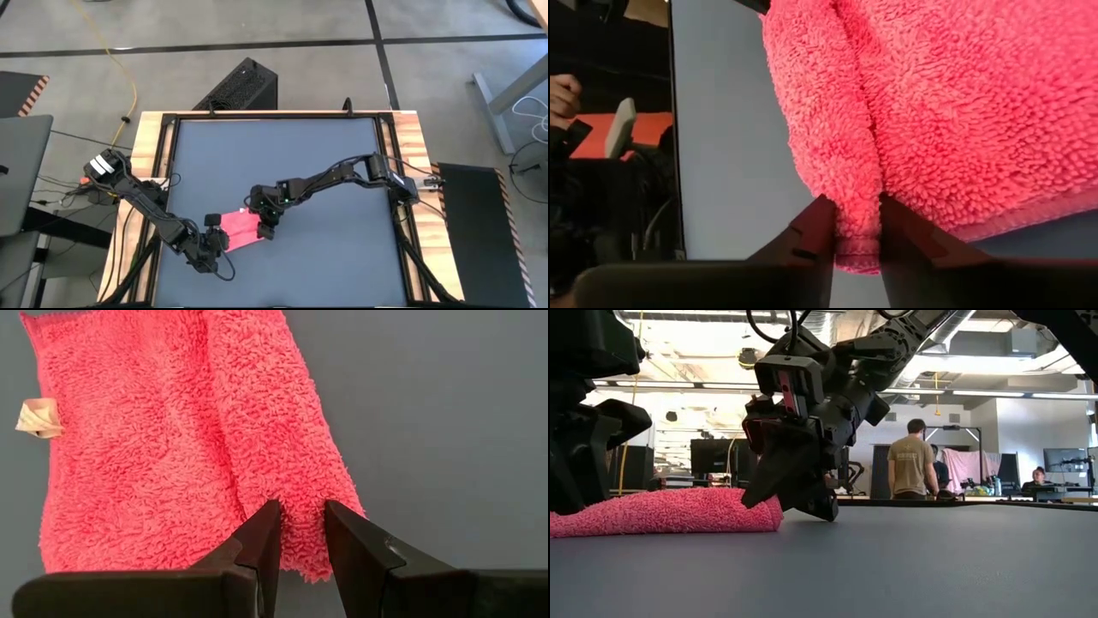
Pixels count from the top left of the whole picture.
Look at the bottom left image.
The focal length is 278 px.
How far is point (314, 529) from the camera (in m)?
0.107
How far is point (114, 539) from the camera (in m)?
0.122
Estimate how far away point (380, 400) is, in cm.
13.3
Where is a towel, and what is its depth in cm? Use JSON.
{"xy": [190, 439], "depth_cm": 13.1}
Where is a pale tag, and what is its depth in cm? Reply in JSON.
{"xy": [37, 418], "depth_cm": 13.3}
